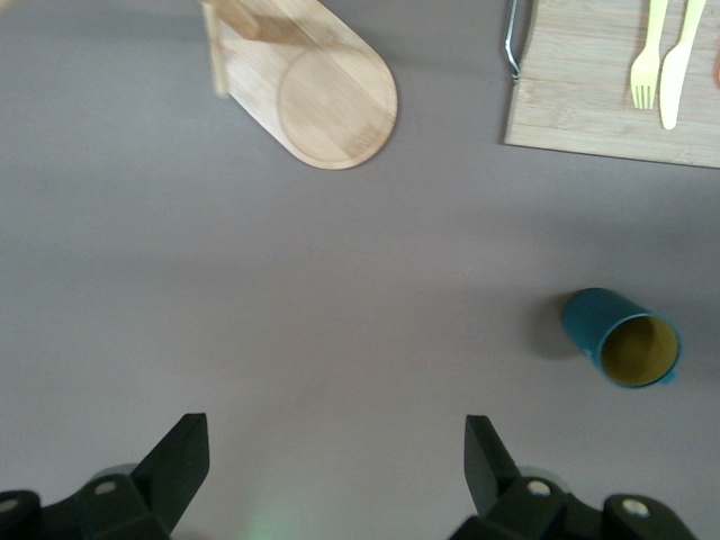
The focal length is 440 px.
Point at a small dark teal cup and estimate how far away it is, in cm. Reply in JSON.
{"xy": [633, 343], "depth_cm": 49.1}
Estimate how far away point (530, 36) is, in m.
0.44
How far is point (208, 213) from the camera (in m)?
0.52
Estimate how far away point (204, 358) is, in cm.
56.5
